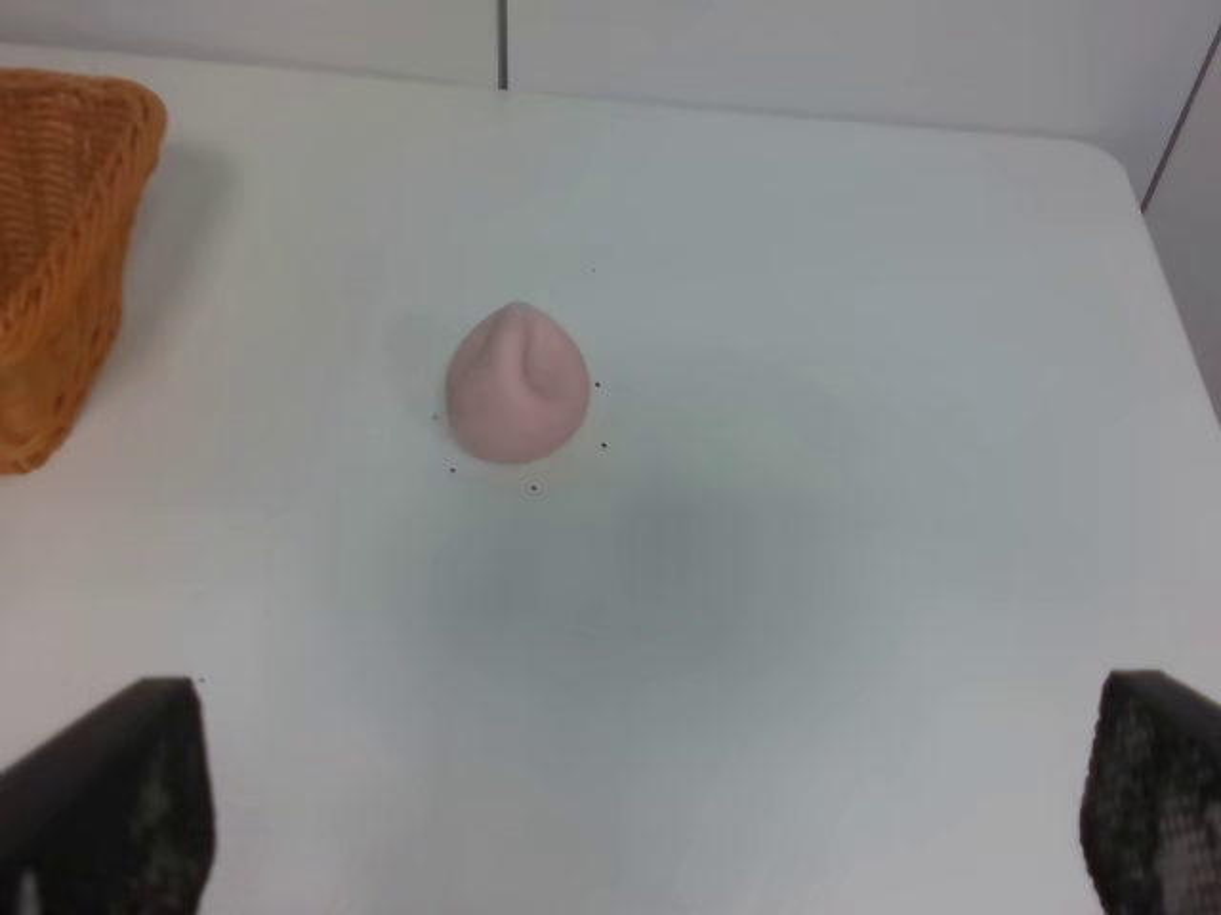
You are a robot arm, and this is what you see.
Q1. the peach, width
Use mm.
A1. 67 mm.

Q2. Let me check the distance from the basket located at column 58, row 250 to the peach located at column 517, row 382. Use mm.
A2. 184 mm.

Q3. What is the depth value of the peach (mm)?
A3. 474 mm.

